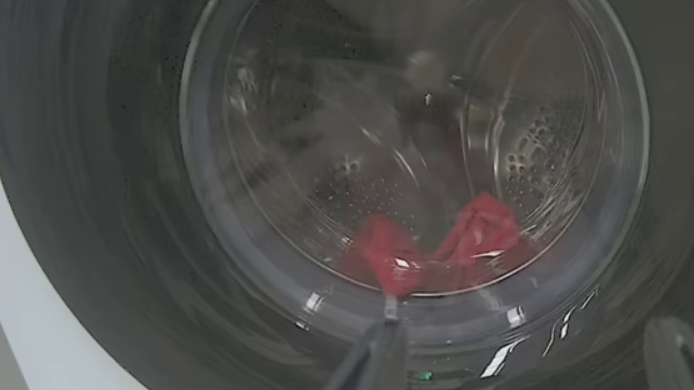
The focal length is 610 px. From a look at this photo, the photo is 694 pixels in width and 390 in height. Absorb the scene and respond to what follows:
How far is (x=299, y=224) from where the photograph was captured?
0.530 meters

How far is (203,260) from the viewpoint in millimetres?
456

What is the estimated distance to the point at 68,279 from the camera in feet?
1.443

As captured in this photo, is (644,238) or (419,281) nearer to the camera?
(644,238)

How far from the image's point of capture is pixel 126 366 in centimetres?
46.0

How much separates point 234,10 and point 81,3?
0.080m

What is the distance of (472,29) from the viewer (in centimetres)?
43.1

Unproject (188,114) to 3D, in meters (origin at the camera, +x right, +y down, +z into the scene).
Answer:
(-0.097, -0.049, 0.445)

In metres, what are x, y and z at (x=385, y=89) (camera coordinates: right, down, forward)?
(0.030, -0.077, 0.473)

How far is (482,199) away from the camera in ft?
1.641

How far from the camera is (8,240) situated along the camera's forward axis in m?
0.468

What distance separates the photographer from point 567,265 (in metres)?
0.454

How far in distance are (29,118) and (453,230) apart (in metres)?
0.291

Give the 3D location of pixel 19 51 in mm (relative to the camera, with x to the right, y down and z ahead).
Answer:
(-170, -74, 395)

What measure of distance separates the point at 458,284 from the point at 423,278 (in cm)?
3.1

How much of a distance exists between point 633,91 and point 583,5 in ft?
0.211

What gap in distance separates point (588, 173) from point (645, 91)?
3.49 inches

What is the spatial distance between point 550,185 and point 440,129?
0.317ft

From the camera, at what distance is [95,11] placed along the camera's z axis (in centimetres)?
39.2
